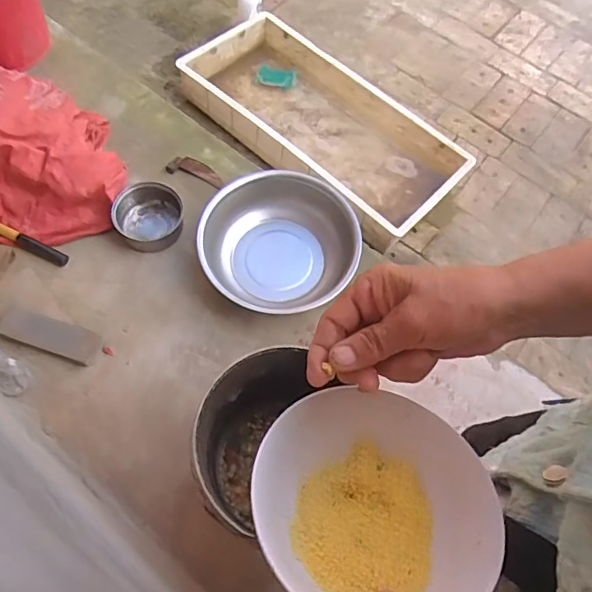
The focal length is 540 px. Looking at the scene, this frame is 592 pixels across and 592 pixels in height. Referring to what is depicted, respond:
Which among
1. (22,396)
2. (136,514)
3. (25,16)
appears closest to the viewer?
(136,514)

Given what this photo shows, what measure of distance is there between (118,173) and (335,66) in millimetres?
779

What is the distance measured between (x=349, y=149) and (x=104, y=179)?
725mm

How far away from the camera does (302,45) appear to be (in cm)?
173.2

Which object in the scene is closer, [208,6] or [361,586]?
[361,586]

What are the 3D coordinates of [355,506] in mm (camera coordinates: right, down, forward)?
(41, 144, 372)

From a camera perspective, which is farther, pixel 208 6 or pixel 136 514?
pixel 208 6

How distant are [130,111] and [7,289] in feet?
2.10

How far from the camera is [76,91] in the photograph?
157.9 centimetres

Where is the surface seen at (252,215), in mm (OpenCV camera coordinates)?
(-110, -206, 1365)

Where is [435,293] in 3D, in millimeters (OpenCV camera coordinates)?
(79, -1, 308)

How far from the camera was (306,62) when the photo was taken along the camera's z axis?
1740 millimetres

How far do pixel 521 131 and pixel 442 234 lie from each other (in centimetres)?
53.4

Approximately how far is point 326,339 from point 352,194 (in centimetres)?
112.1

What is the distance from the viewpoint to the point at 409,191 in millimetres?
1568

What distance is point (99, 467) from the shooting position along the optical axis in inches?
43.11

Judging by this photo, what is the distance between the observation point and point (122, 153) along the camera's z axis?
1.49m

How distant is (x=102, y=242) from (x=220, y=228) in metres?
0.30

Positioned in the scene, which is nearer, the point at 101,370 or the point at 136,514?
the point at 136,514

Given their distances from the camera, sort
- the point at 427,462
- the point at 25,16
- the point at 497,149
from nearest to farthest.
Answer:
the point at 427,462
the point at 25,16
the point at 497,149

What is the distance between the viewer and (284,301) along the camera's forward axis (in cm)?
132.0

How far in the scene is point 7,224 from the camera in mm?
1333

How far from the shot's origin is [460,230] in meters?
1.58
